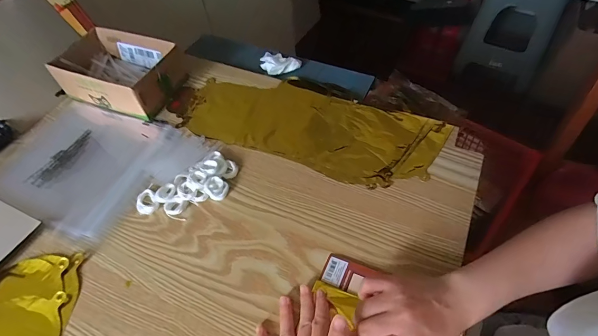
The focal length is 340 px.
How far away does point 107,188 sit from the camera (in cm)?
51.6

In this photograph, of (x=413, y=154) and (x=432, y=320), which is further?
(x=413, y=154)

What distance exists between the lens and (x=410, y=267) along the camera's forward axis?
1.319 feet

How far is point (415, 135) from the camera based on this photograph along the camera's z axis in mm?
528

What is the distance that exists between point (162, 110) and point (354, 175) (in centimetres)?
36.4

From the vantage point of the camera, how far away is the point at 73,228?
0.469 metres

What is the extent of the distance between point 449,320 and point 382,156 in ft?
0.796

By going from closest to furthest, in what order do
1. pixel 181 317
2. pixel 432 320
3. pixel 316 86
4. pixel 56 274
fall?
pixel 432 320
pixel 181 317
pixel 56 274
pixel 316 86

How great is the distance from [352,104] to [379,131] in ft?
0.265

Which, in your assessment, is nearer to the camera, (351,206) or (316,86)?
(351,206)

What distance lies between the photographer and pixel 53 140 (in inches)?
22.82

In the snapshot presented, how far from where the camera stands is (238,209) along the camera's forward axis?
46.8cm

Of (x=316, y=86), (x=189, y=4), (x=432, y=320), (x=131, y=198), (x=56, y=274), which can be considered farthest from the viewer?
(x=189, y=4)

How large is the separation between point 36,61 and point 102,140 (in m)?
0.197

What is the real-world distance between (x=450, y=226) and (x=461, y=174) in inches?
3.50

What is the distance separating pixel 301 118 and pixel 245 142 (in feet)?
0.330

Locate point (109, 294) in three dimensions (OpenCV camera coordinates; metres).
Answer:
(-0.223, 0.149, 0.412)

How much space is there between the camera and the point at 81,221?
1.569 ft

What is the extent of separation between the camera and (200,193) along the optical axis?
47.7 centimetres

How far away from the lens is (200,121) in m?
0.576

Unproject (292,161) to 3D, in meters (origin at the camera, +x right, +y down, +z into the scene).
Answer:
(-0.009, -0.010, 0.512)

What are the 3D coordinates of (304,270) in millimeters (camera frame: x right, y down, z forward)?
(8, 123, 408)

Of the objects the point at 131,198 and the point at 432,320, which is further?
the point at 131,198
